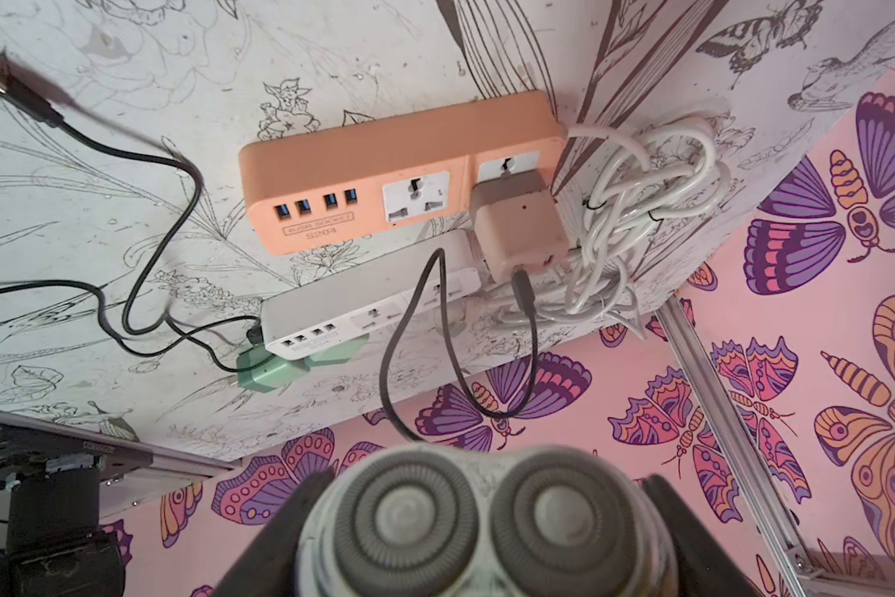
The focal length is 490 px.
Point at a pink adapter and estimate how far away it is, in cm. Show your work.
Pixel: (516, 222)
Edge pixels: (502, 179), (533, 272)
Size in the image = sqrt((533 - 502)^2 + (272 - 179)^2) = 98 px
Real size: about 4.9 cm
Distance from the camera = focal length * real size / size in the image = 490 * 4.9 / 98 = 24.5 cm
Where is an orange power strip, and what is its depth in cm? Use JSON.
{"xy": [386, 176], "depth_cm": 23.0}
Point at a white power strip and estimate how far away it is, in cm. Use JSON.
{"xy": [370, 319], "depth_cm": 36.1}
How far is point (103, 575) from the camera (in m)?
0.411
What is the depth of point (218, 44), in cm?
18.2
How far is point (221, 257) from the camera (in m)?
0.291
